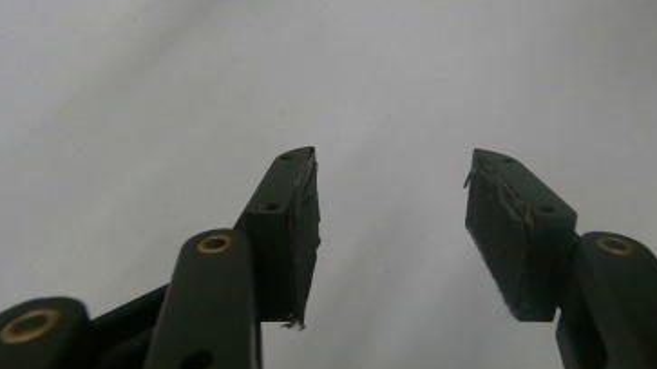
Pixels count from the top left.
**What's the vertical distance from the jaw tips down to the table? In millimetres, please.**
approx. 63 mm

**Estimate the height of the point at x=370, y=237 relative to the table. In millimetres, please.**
approx. 0 mm

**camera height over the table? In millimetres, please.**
approx. 163 mm

